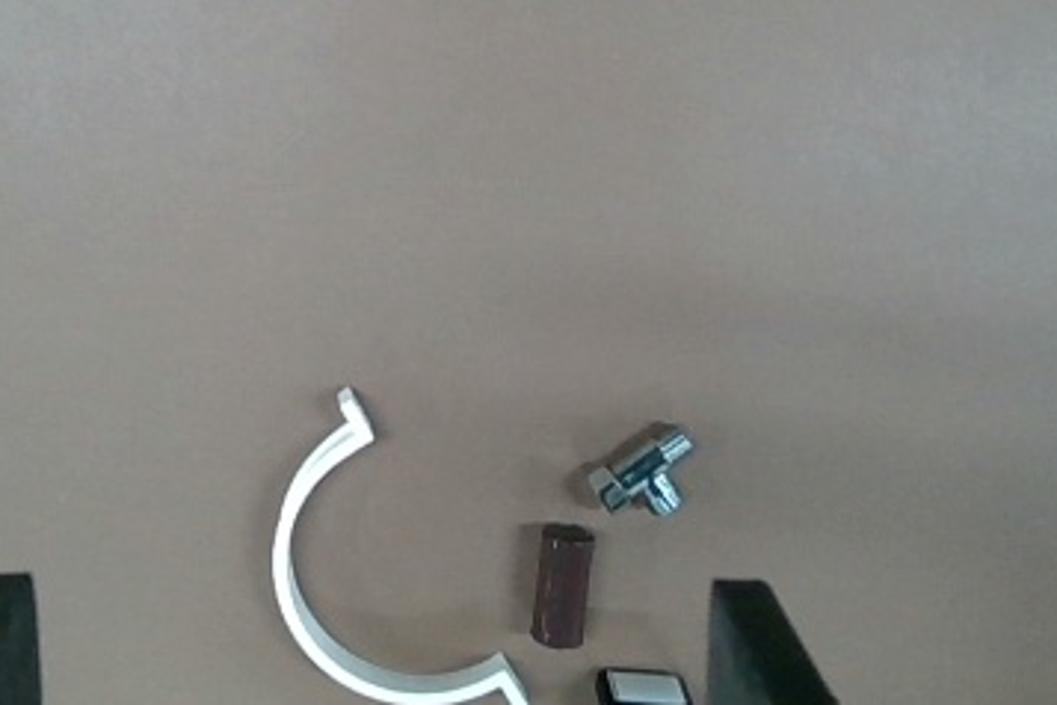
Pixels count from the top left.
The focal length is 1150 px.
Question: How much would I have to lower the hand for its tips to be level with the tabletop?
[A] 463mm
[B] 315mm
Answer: [A] 463mm

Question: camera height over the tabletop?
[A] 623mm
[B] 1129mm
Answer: [A] 623mm

